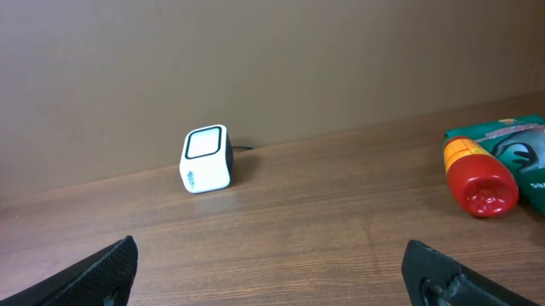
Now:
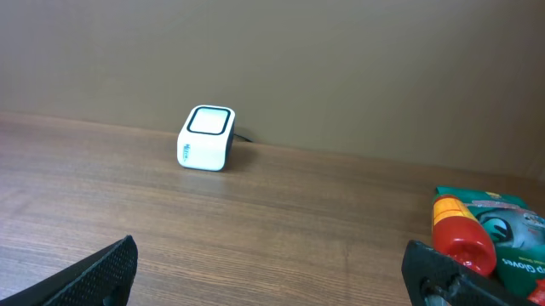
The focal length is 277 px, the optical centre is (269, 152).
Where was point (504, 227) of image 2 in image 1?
[525, 150]
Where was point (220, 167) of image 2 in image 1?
[227, 182]
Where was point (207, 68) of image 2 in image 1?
[187, 94]
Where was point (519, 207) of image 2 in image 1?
[538, 125]
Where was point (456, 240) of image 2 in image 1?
[469, 180]
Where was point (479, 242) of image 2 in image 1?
[495, 176]
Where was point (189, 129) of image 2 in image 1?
[187, 157]
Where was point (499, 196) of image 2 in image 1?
[513, 120]
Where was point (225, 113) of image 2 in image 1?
[216, 130]
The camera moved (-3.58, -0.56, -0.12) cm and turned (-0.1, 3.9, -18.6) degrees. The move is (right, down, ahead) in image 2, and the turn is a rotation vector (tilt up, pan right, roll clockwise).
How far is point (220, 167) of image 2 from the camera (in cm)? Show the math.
Same point in image 1: (227, 182)
Lens distortion: small
Corrected for the turn = (227, 182) rotated by (0.1, -3.9, 18.6) degrees = (200, 164)
Disparity in x = 200 − 220 = -20 px
Pixels from centre = 200 − 269 = -69 px
Depth = (focal length × move right − pixels from centre × move ahead) / disparity = (277 × (-3.58) − (-69) × (-0.12)) / (-20) = (-991.66 − 8.28) / (-20) = -999.94 / (-20) = 50.0 cm
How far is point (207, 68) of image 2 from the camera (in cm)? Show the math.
Same point in image 1: (187, 94)
Lens distortion: small
Corrected for the turn = (187, 94) rotated by (0.1, -3.9, 18.6) degrees = (190, 66)
Disparity in x = 190 − 207 = -17 px
Pixels from centre = 190 − 269 = -79 px
Depth = (focal length × move right − pixels from centre × move ahead) / disparity = (277 × (-3.58) − (-79) × (-0.12)) / (-17) = (-991.66 − 9.48) / (-17) = -1001.14 / (-17) = 58.9 cm
